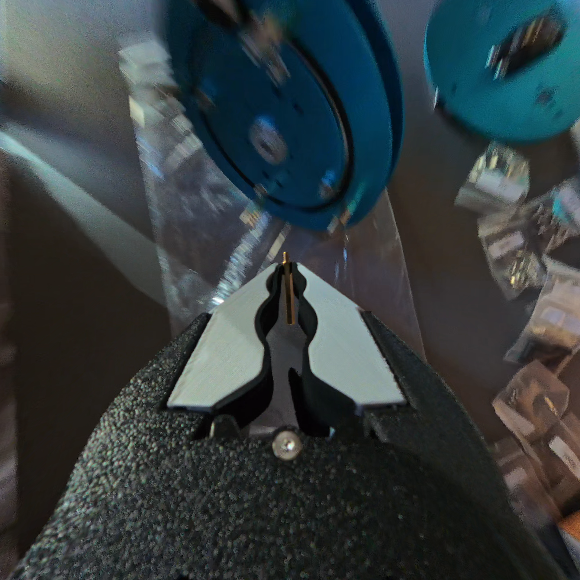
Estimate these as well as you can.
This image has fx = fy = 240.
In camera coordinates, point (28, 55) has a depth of 18.6 centimeters.
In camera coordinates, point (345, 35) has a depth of 7.2 centimeters.
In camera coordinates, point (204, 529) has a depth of 4.1 centimeters.
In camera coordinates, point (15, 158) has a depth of 18.1 centimeters.
